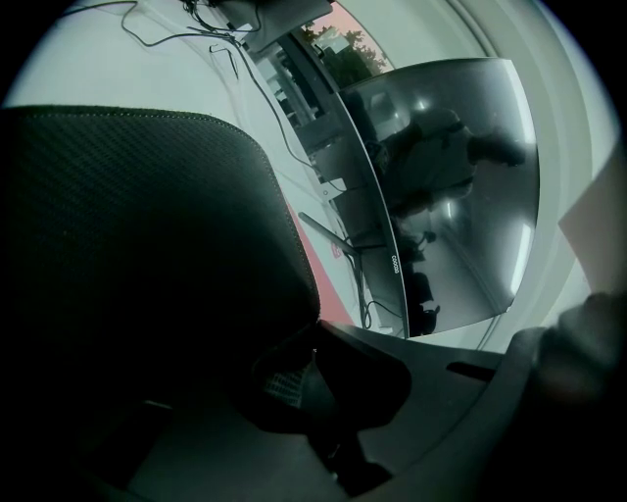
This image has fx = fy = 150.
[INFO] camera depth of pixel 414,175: 19 cm.
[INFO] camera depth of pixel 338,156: 30 cm.
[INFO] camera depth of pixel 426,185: 19 cm.
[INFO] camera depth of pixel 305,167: 30 cm.
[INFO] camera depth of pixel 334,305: 24 cm.
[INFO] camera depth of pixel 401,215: 23 cm.
